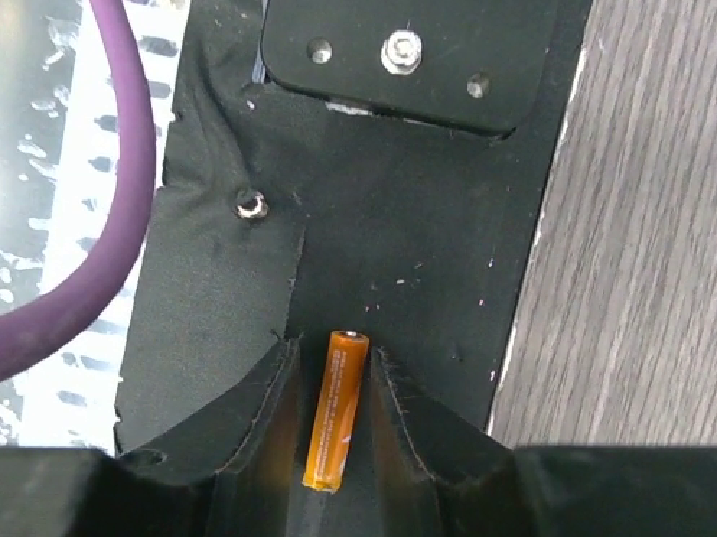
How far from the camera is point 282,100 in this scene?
5.70 inches

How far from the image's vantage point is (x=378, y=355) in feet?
0.434

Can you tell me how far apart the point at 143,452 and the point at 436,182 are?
0.101 metres

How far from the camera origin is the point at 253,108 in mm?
145

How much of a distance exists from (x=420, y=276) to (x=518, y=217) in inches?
1.19

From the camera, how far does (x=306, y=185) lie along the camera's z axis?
147 mm

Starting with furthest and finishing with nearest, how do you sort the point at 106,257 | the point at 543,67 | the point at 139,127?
1. the point at 543,67
2. the point at 139,127
3. the point at 106,257

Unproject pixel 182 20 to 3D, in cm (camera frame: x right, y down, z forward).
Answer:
(-4.5, -6.3, 14.5)

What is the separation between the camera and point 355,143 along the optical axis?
147 mm

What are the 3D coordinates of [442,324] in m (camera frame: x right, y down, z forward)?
(0.022, 0.015, 0.153)

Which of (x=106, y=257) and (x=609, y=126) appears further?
(x=609, y=126)

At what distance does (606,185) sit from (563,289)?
30 mm

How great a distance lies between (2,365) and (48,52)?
11.7 cm

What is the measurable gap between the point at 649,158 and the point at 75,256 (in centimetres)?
15.5

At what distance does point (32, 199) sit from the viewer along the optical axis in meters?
0.148

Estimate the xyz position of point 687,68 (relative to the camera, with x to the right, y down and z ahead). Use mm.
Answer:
(85, -52, 150)

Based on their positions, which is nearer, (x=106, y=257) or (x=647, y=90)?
(x=106, y=257)

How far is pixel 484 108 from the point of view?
0.141m

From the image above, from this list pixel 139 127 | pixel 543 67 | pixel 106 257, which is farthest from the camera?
pixel 543 67

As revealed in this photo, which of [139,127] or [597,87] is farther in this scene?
[597,87]

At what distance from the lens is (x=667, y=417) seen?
0.156m

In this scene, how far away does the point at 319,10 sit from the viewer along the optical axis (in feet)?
0.457

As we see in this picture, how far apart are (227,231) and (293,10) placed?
5.7 cm
